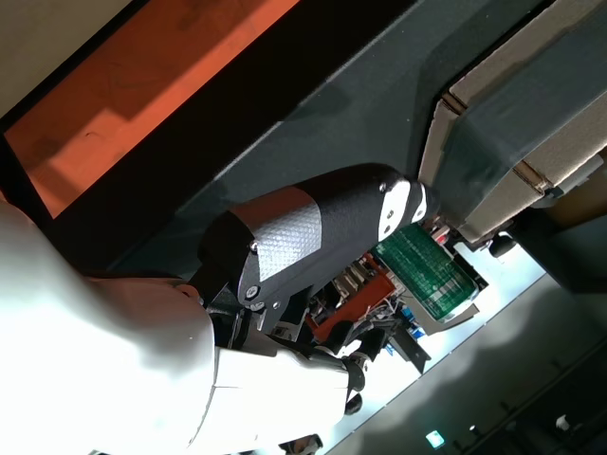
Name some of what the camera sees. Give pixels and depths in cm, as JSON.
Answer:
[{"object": "can", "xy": [432, 275], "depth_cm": 34.7}]

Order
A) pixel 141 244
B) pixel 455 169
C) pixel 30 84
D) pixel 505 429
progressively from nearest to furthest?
pixel 141 244 → pixel 455 169 → pixel 30 84 → pixel 505 429

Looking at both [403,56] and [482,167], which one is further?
[482,167]

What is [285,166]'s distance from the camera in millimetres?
191

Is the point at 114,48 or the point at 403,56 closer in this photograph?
the point at 403,56

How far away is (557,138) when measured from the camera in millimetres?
235

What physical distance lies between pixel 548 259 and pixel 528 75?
19.797 feet

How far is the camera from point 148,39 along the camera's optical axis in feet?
2.88

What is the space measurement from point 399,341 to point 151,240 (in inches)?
93.02

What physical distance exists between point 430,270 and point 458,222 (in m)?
0.08

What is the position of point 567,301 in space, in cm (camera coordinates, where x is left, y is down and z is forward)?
(-333.7, 92.1, 470.8)

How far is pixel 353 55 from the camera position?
0.16 metres

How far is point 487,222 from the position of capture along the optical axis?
33.1 centimetres

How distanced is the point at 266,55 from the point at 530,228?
609.7 cm

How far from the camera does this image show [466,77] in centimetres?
25.2

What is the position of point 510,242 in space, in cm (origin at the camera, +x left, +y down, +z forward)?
(-198.4, 12.0, 359.3)

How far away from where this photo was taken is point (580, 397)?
4.35m

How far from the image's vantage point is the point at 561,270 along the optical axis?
17.213 feet
